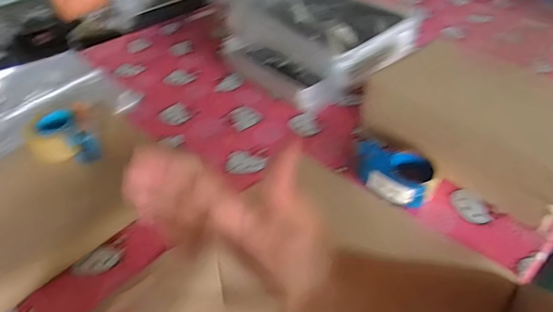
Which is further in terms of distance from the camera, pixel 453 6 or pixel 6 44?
pixel 6 44

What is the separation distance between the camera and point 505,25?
1.296 m

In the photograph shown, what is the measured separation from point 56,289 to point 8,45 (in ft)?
7.616

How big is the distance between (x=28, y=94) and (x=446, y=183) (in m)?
1.030

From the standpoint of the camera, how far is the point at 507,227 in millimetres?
672

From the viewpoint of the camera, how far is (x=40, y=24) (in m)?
2.388

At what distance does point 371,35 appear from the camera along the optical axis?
3.035ft

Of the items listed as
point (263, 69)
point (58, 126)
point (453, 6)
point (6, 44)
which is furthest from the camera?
point (6, 44)

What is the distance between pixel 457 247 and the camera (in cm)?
64.0

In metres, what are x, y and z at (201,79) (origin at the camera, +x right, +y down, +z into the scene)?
(-0.199, -0.204, 1.053)

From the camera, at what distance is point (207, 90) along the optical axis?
3.364ft

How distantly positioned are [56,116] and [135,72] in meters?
0.278

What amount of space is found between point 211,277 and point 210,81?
2.821ft

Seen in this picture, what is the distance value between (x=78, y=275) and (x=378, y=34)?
799mm

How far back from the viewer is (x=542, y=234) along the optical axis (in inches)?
26.34

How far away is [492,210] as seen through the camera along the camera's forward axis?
69.7 centimetres

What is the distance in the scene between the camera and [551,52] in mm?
1015

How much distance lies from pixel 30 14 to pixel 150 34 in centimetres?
165.0

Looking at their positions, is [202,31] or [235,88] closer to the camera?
[235,88]

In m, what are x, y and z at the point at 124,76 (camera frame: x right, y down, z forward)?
(-0.403, -0.211, 1.051)

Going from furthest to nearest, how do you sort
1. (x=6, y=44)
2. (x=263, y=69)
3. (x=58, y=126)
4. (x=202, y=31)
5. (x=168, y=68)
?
(x=6, y=44) → (x=202, y=31) → (x=168, y=68) → (x=263, y=69) → (x=58, y=126)

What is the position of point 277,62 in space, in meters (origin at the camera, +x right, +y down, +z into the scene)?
(0.002, -0.223, 0.948)

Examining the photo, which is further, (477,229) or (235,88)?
(235,88)
